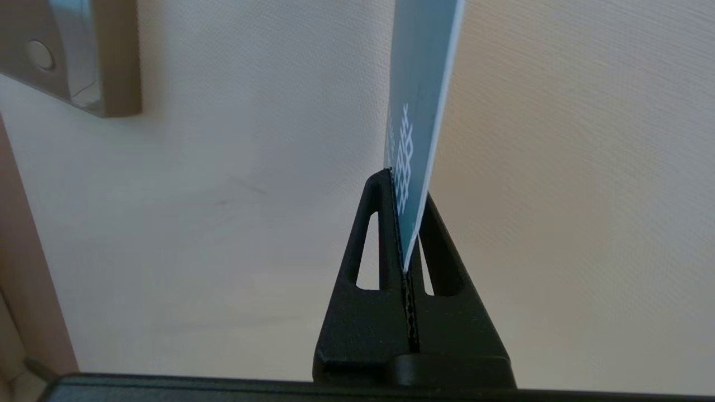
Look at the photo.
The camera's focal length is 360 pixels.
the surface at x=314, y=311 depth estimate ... 0.226 m
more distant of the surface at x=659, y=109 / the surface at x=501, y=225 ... the surface at x=501, y=225
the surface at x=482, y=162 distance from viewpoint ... 0.144 m
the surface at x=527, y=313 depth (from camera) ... 0.173 m
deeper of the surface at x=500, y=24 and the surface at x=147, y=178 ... the surface at x=147, y=178
